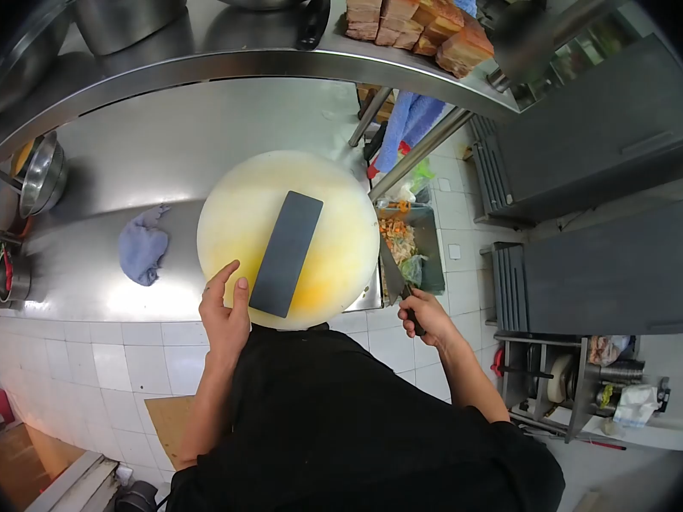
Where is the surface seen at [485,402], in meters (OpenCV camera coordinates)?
(0.242, 0.241, 0.340)

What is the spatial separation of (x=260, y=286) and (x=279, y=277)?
36 mm

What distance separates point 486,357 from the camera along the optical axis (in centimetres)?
155.2

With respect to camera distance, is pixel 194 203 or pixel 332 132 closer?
pixel 194 203

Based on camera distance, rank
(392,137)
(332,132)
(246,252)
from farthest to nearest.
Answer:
(332,132), (392,137), (246,252)

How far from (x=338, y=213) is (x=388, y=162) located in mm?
175

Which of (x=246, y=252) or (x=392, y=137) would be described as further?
(x=392, y=137)

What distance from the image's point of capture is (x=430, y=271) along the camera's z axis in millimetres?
994

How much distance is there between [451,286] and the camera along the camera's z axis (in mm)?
1623

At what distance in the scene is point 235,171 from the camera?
47.5 cm

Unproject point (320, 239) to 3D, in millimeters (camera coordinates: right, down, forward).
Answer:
(-39, -32, 500)

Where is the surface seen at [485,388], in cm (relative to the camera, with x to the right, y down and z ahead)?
(24.7, 22.1, 35.7)

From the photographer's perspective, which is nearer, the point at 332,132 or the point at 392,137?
the point at 392,137

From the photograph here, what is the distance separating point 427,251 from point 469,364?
657 mm

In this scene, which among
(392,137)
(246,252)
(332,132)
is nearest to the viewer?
(246,252)

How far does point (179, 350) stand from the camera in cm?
113.8

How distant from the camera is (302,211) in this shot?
1.531 ft

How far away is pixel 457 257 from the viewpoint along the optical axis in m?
1.657

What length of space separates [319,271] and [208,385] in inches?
11.22

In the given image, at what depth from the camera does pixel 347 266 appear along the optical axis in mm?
510

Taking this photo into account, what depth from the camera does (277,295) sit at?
1.442ft

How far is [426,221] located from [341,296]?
634mm

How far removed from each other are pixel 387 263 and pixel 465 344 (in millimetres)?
256
